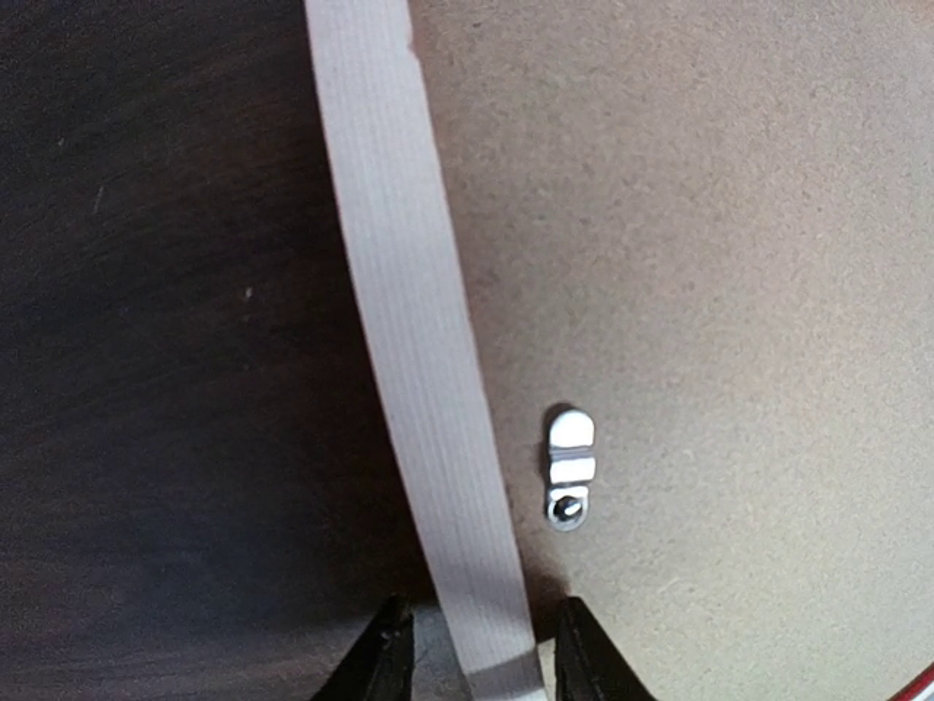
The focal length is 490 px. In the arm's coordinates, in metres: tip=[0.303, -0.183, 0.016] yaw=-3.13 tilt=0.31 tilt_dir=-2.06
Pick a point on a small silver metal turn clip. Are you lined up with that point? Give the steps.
Small silver metal turn clip: at (568, 470)
Spot straight below the gripper: (478, 623)
Error right in the image ≈ 0.016 m
Error up in the image ≈ 0.034 m
Image right, in the arm's axes = (cos(yaw), sin(yaw)) = (cos(-3.13), sin(-3.13)) = (-1.000, -0.012)
Image up, in the arm's axes = (-sin(yaw), cos(yaw)) = (0.012, -1.000)
Move = error right × image right + error up × image up = 0.016 × (-1.000, -0.012) + 0.034 × (0.012, -1.000) = (-0.016, -0.034) m
New position = tip + move = (0.303, -0.183) + (-0.016, -0.034) = (0.287, -0.217) m
Length of the move = √((-0.016)² + (-0.034)²) = 0.038 m
Lined up (within 0.02 m)? 0.038 ≥ 0.02, so no
